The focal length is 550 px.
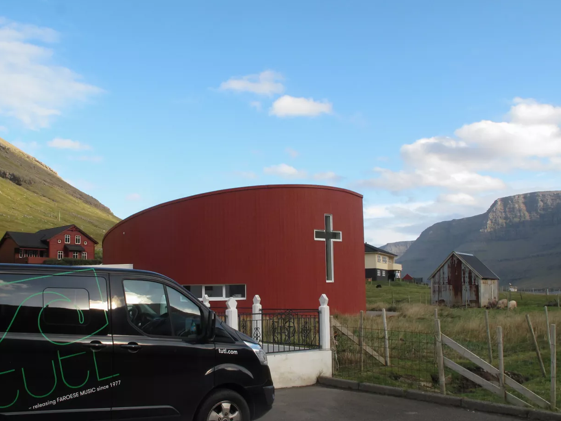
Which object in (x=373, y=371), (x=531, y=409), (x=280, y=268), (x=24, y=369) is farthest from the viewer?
(x=280, y=268)

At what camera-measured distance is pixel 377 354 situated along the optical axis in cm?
1266

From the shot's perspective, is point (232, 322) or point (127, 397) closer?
point (127, 397)

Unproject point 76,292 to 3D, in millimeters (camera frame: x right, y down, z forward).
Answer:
(-2189, 878, 5754)

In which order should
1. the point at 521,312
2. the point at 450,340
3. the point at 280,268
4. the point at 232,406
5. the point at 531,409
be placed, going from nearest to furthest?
the point at 232,406
the point at 531,409
the point at 450,340
the point at 280,268
the point at 521,312

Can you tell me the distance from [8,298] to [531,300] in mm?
47306

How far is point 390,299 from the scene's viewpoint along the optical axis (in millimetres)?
46412

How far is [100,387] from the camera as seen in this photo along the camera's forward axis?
18.7 ft

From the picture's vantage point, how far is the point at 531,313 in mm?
26061

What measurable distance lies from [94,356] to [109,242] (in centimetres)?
3392

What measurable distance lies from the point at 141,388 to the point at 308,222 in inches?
645

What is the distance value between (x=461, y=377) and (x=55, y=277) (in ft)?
31.0

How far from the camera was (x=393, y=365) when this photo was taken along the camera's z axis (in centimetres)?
1255

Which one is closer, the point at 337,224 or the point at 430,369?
the point at 430,369

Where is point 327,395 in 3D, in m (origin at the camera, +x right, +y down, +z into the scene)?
(0.85, 3.36, 9.90)

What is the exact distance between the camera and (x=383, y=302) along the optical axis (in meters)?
41.0

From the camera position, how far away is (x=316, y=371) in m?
11.2

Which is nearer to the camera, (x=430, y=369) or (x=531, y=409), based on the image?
(x=531, y=409)

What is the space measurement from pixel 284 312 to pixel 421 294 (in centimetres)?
4419

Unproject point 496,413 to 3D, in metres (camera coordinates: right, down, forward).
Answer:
(3.32, 3.12, 8.53)

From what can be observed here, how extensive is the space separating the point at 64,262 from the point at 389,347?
74.2 meters

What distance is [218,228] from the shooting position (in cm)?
2267

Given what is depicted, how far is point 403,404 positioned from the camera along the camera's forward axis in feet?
30.1
